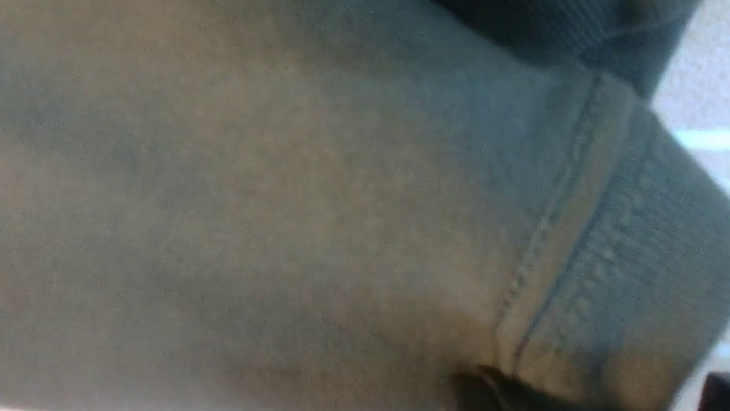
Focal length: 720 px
The camera depth at the spot at (x=667, y=27) is 11 centimeters.
The camera depth at the spot at (x=560, y=77) is 11 centimeters.
The distance between the lens and the spot at (x=646, y=43) is 11 centimeters.
